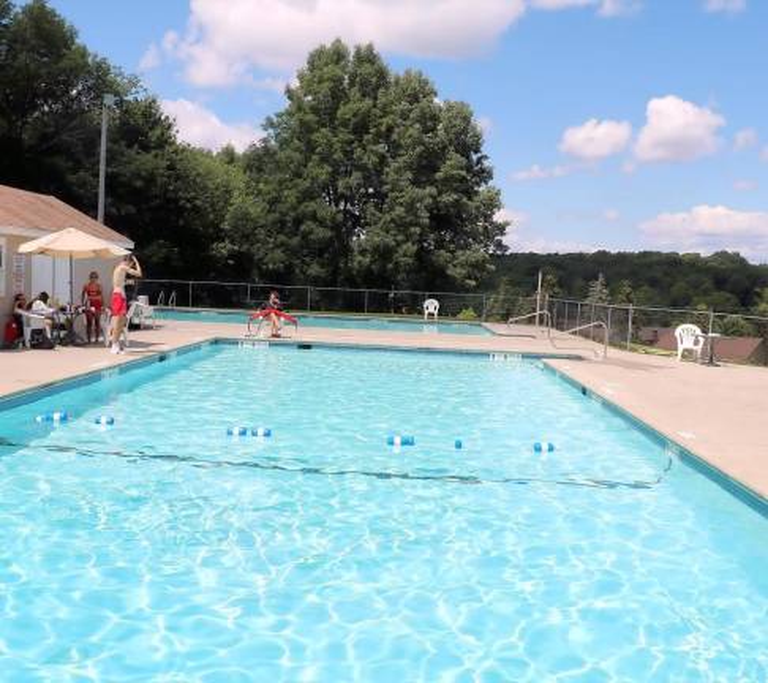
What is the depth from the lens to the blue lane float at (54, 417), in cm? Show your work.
Edges: (35, 417), (69, 417)
Actual size parallel to the image plane ≈ 38.4 cm
Apparent size = 69 - 35 = 34 px
Focal length ≈ 800 px
Distance from the camera = focal length × actual size / apparent size = 800 × 38.4 / 34 = 903.5 cm
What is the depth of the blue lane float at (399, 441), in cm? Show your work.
Edges: (386, 440), (414, 440)
Actual size parallel to the image plane ≈ 31.4 cm
Apparent size = 414 - 386 = 28 px
Distance from the camera = focal length × actual size / apparent size = 800 × 31.4 / 28 = 897.1 cm
